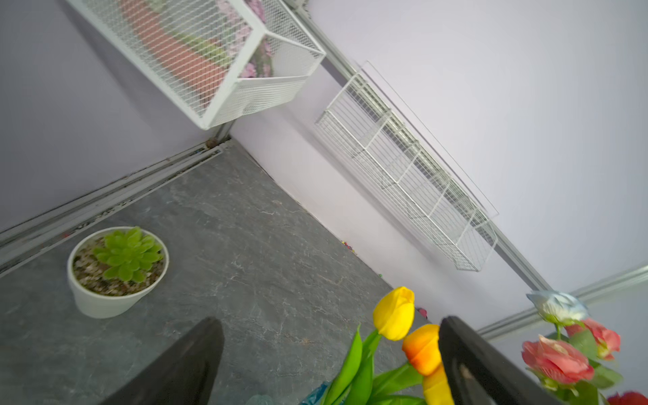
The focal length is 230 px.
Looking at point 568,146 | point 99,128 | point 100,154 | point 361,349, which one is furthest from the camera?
point 568,146

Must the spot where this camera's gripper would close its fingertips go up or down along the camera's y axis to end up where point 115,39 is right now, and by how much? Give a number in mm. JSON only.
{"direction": "up", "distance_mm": 188}

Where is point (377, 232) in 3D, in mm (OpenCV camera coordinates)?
(178, 107, 805)

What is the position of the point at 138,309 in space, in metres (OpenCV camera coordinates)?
(-0.273, 0.149, 0.328)

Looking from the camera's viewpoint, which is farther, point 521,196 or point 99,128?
point 521,196

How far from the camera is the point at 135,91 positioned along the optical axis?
35.6 cm

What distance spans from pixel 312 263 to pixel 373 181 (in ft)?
1.010

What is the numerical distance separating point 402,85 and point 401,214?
14.68 inches

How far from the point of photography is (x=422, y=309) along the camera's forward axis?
3.000 feet

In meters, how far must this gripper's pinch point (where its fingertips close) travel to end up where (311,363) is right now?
0.449

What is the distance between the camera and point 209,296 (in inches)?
15.90

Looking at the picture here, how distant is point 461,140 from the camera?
0.616m

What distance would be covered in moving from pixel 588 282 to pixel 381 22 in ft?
3.260

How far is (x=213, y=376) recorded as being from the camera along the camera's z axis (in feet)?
0.304

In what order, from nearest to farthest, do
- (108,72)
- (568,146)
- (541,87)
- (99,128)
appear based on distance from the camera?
(108,72)
(99,128)
(541,87)
(568,146)

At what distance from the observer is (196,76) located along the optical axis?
0.215 m

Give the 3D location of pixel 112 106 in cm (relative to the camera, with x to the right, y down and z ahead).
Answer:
(-32.0, -13.1, 33.9)

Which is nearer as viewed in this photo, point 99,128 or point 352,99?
point 99,128

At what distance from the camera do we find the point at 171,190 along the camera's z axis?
0.474m

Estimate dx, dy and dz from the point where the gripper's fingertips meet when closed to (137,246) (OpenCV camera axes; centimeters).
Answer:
(-22.5, 0.1, 17.4)

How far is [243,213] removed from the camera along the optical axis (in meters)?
0.573

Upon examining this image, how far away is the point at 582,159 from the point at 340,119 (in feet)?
2.100

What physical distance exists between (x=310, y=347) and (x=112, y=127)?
1.701 feet

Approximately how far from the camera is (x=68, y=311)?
0.925 ft

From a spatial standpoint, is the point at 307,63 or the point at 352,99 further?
the point at 352,99

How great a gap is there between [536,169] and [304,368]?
0.744 m

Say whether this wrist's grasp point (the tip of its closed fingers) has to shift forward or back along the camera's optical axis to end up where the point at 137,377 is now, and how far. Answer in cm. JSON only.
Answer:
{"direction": "back", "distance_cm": 2.8}
